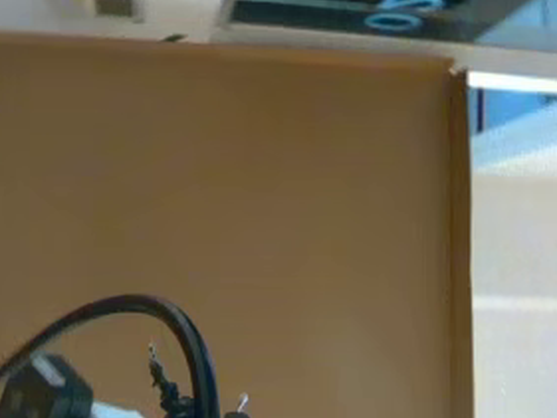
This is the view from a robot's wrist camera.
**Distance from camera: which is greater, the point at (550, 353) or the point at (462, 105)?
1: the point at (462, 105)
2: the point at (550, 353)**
2

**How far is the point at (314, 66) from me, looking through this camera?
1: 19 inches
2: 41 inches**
2

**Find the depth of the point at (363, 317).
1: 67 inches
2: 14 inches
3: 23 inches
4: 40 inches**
4

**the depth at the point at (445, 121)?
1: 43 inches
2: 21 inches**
1

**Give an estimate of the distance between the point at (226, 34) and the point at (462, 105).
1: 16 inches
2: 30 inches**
1

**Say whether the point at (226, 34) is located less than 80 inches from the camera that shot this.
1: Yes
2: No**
1

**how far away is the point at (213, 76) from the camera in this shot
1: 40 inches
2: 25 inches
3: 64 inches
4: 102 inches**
1

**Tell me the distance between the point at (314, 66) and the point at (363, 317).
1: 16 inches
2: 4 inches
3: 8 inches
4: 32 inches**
1

